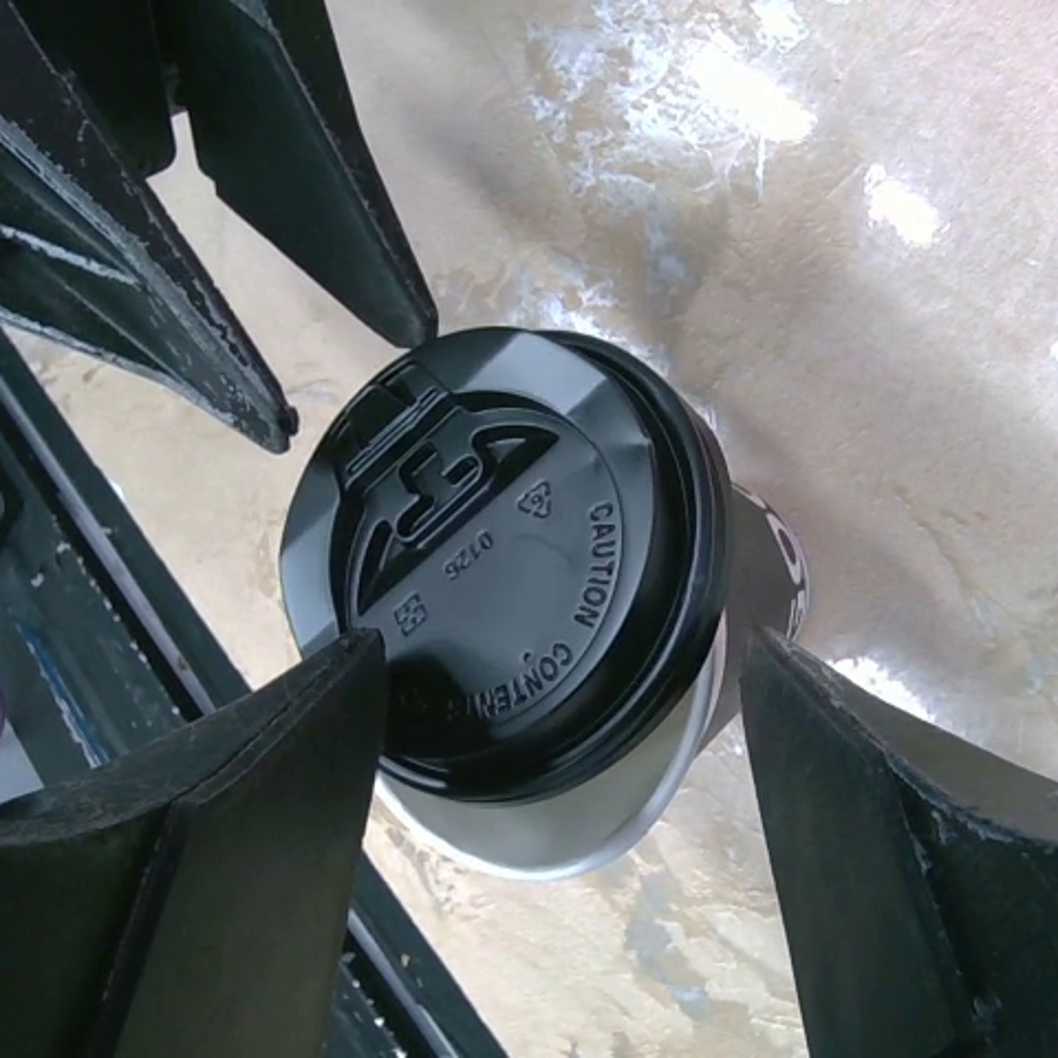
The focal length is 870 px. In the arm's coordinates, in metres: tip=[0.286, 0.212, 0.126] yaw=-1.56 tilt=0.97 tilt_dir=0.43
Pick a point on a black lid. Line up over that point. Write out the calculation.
Black lid: pixel (510, 508)
Where the gripper would land: (560, 646)
Gap right in the picture ≈ -0.008 m
Gap up in the picture ≈ 0.024 m
Picture right, in the arm's axes = (cos(yaw), sin(yaw)) = (cos(-1.56), sin(-1.56)) = (0.011, -1.000)
Picture up, in the arm's axes = (-sin(yaw), cos(yaw)) = (1.000, 0.011)
Move = gap right * picture right + gap up * picture up = -0.008 * (0.011, -1.000) + 0.024 * (1.000, 0.011) = (0.024, 0.008) m
Goal = tip + move = (0.286, 0.212) + (0.024, 0.008) = (0.310, 0.220) m
Length of the move = sqrt(0.024^2 + 0.008^2) = 0.025 m
Already lined up (within 0.02 m)? 0.025 >= 0.02, so no
